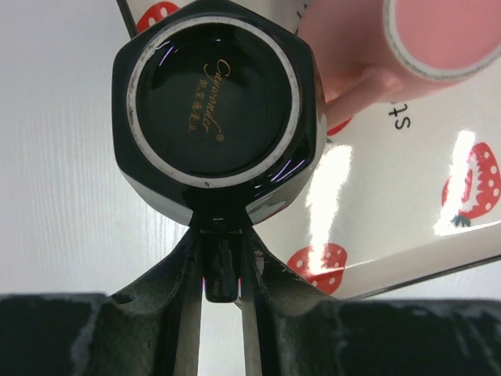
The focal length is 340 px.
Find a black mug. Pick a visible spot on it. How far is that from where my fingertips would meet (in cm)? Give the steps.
Where the fingertips would meet: at (221, 231), depth ≈ 14.9 cm
Black mug: at (219, 121), depth ≈ 10.3 cm
Forward = object depth - fingertip depth = 10.3 - 14.9 = -4.6 cm
Right of the fingertips ≈ 0.0 cm
Down from the fingertips ≈ -3.9 cm
Total distance = sqrt(forward^2 + right^2 + down^2) = sqrt((-4.6)^2 + 0.0^2 + (-3.9)^2) = 6.0 cm
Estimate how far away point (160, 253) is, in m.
0.275
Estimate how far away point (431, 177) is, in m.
0.256
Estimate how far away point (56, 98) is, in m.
0.238
